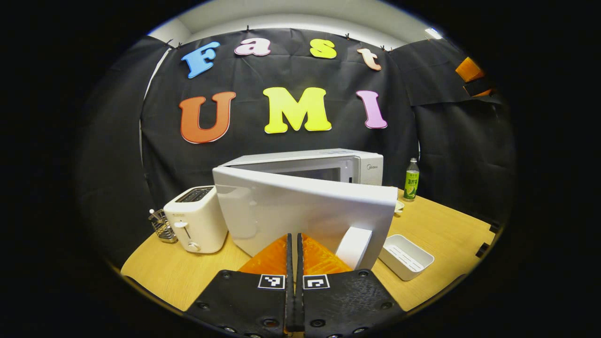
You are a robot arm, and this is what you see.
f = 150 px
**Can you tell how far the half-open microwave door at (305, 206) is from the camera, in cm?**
14.1

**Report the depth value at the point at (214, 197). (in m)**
0.351

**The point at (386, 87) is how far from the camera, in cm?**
74.2

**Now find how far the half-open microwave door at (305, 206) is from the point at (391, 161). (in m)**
0.878

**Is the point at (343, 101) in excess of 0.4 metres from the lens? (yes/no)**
Yes

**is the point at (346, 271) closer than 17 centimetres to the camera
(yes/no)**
Yes

